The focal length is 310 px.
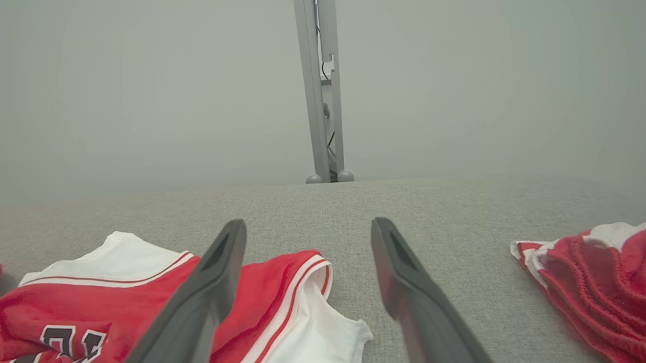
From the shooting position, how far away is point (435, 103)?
674 millimetres

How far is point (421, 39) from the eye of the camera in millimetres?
621

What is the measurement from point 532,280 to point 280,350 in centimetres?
20.9

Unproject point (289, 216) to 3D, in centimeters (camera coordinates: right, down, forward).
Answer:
(-4.0, 4.2, 36.6)

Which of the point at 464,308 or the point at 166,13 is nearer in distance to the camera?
the point at 464,308

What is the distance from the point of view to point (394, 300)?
8.2cm

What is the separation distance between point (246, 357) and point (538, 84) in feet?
2.377

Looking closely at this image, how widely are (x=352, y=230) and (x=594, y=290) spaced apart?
0.195m

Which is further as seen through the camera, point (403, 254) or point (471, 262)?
point (471, 262)

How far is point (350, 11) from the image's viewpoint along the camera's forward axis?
1.991 feet

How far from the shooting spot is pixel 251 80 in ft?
2.181

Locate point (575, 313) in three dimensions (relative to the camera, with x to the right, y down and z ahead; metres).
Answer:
(0.173, 0.090, 0.212)

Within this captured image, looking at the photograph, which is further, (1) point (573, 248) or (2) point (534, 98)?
(2) point (534, 98)

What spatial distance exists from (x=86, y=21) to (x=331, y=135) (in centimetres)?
55.9

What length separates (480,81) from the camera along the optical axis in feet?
2.129

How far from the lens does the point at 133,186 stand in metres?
0.779

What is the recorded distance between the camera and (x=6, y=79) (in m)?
0.658

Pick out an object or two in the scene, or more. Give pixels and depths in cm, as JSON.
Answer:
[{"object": "shorts", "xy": [626, 290], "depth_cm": 19.9}]
